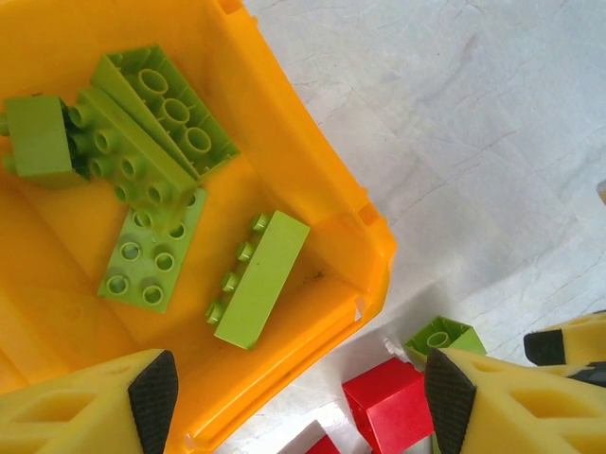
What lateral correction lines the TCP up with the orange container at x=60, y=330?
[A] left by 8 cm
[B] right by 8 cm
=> [A] left by 8 cm
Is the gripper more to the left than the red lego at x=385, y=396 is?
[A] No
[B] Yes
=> [B] Yes
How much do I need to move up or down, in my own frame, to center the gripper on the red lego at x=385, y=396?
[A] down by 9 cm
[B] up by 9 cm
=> [A] down by 9 cm
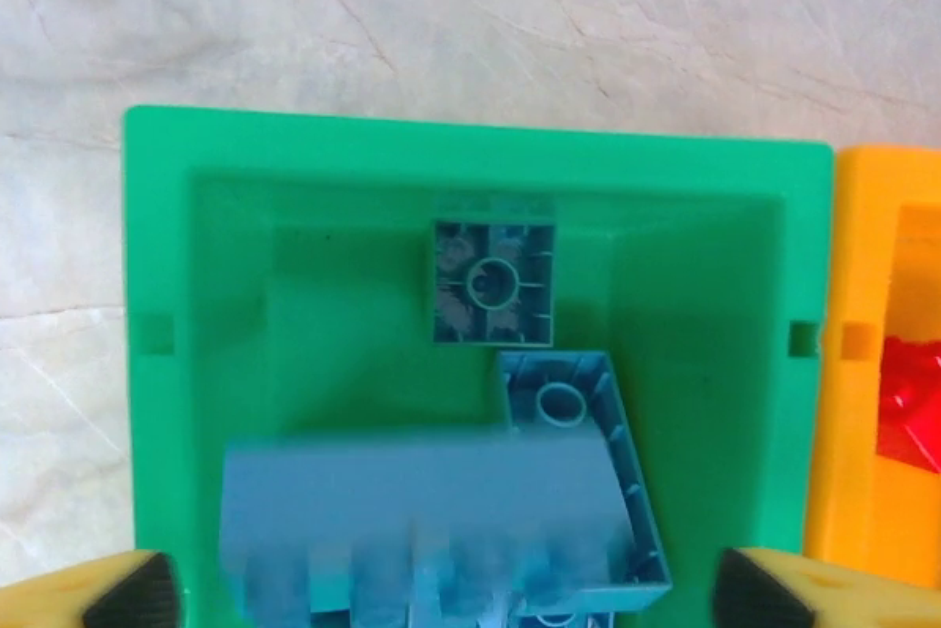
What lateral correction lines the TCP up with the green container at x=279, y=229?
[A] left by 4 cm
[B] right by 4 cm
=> [A] left by 4 cm
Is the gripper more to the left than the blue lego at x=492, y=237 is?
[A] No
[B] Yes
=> [B] Yes
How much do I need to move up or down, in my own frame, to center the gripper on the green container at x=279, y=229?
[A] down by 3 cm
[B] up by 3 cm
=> [B] up by 3 cm
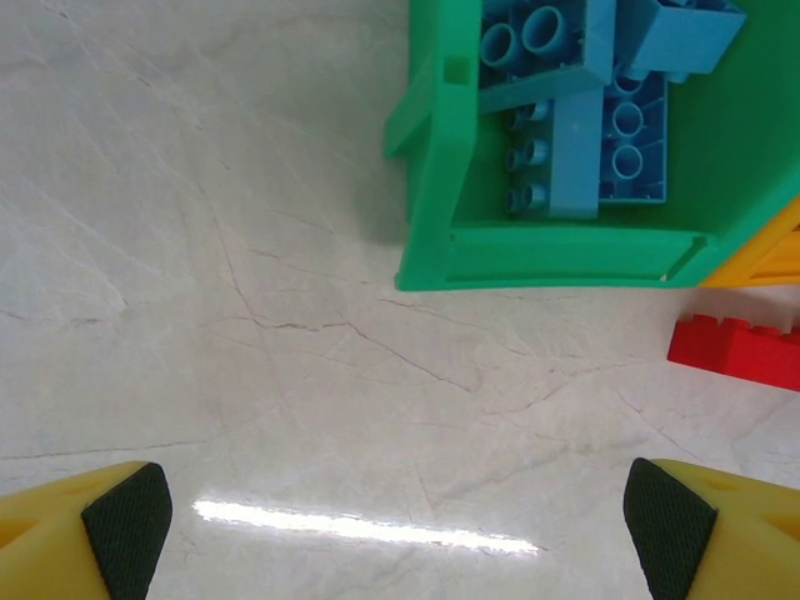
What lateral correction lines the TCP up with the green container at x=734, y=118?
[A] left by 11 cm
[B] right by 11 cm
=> [B] right by 11 cm
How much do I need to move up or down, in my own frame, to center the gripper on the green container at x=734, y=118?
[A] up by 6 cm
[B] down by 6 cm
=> [A] up by 6 cm
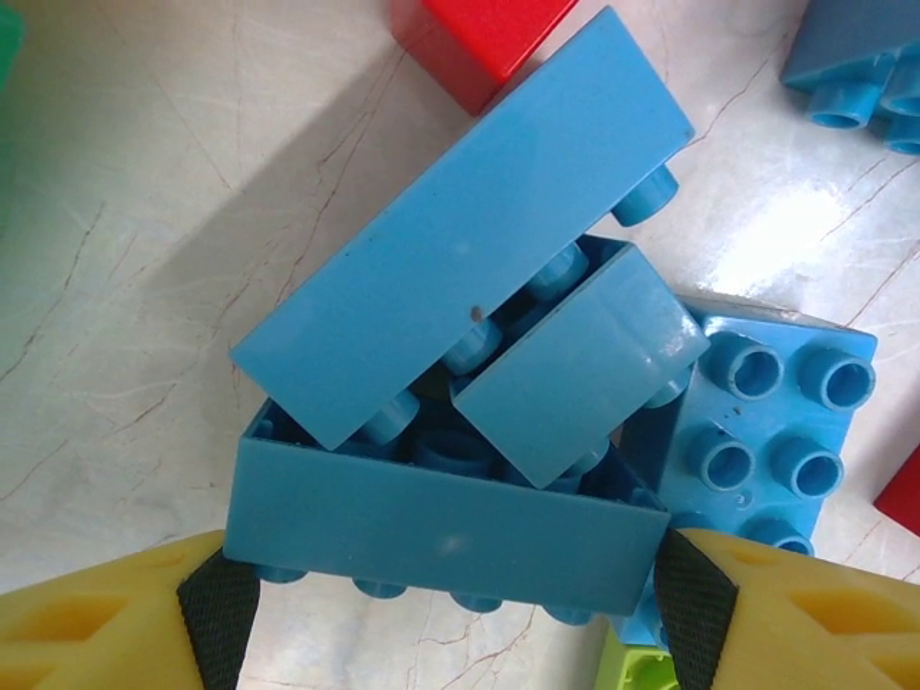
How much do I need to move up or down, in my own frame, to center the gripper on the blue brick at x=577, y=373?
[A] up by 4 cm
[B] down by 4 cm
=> [A] up by 4 cm
